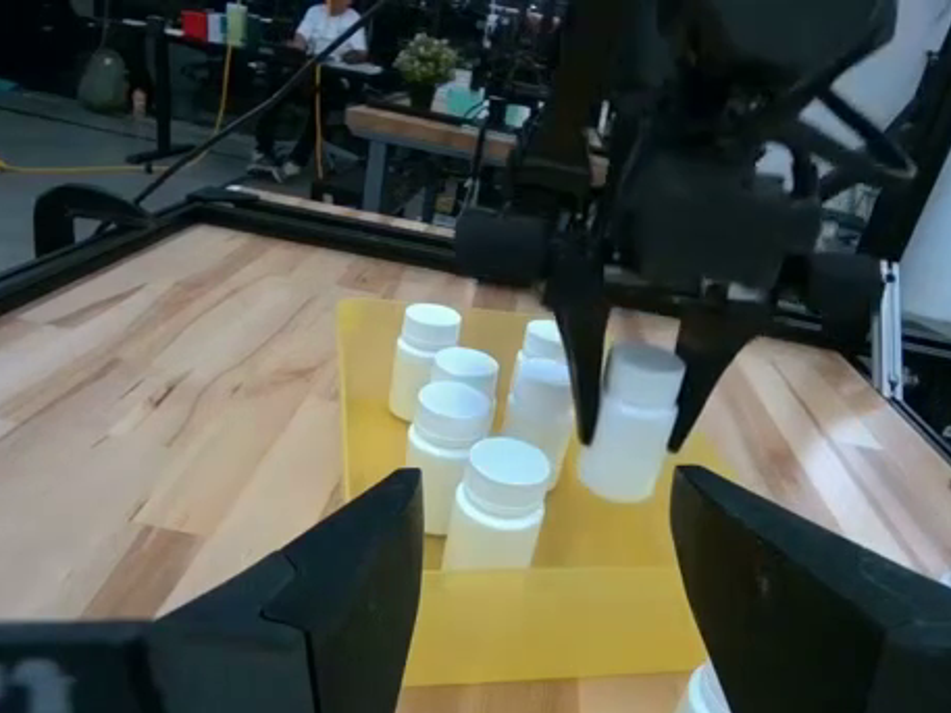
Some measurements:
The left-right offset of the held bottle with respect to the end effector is 53 mm to the right.
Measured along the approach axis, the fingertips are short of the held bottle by 191 mm.
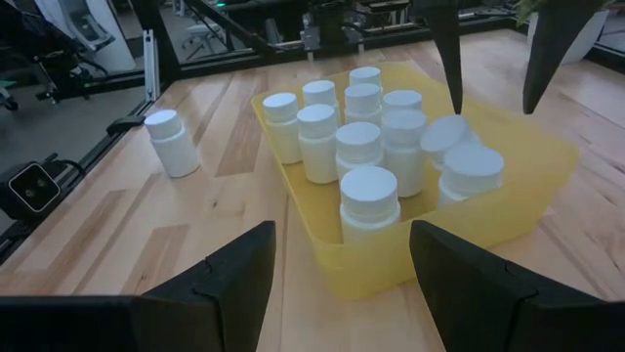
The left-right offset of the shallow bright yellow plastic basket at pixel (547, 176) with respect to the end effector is 133 mm to the right.
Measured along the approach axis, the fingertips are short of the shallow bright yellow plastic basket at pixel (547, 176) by 86 mm.
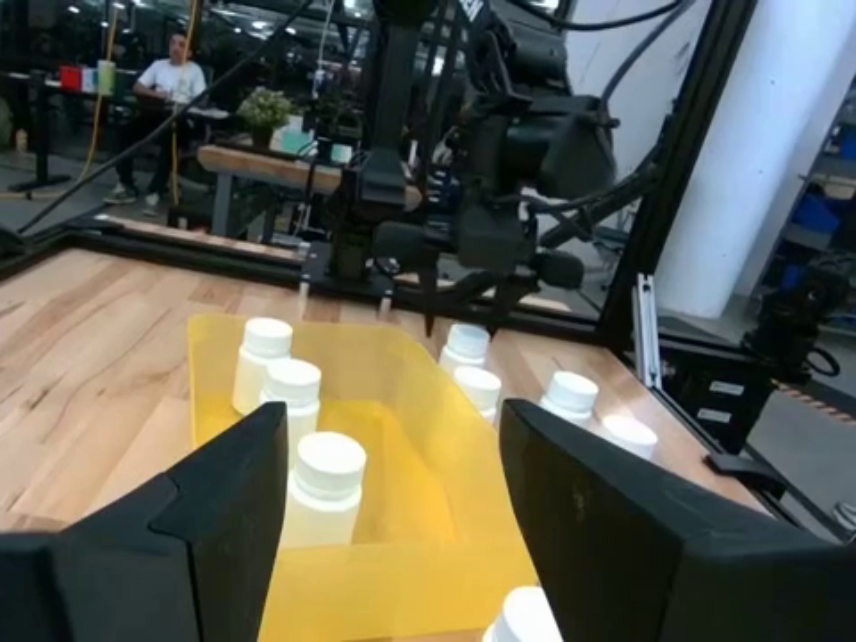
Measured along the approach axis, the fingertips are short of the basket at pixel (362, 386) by 353 mm.
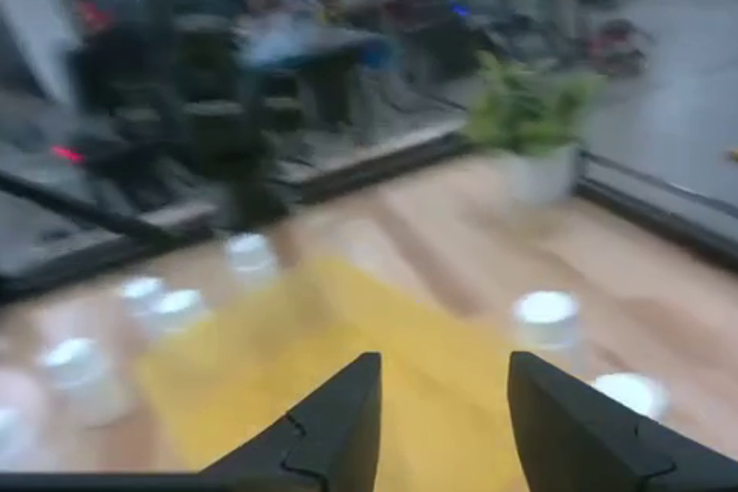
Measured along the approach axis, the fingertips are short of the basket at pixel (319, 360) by 293 mm.
